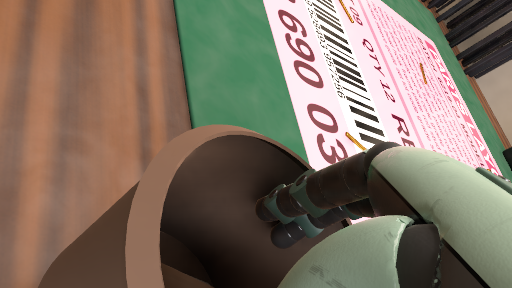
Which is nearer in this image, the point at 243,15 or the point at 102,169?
the point at 102,169

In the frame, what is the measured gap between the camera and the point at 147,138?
1.042ft

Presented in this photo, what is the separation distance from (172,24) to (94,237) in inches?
12.11

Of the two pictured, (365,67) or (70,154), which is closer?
(70,154)

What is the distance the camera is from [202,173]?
0.181 m

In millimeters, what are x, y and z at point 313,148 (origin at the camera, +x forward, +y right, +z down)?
(464, 65, 5)

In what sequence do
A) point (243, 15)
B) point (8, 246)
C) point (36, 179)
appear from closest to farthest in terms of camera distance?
point (8, 246) < point (36, 179) < point (243, 15)

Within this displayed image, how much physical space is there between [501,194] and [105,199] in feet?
0.802

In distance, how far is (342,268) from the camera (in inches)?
3.03

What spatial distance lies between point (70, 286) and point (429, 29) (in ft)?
4.350

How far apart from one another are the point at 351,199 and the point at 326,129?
0.379m

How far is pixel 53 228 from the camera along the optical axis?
0.239 m

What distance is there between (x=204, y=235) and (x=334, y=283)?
0.153 metres

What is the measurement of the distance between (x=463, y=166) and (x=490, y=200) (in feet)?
0.063

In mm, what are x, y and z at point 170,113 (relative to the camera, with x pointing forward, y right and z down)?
(347, -73, -26)

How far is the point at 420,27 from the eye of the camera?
1.178m

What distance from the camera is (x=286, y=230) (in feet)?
0.587

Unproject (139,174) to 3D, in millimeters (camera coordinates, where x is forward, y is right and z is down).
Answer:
(297, -85, 22)

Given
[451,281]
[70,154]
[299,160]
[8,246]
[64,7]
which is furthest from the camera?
[64,7]

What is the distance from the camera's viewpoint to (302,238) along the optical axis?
7.09 inches

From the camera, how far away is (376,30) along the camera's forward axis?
85.7 centimetres

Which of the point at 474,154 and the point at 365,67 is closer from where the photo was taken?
the point at 365,67

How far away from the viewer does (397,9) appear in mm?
1087
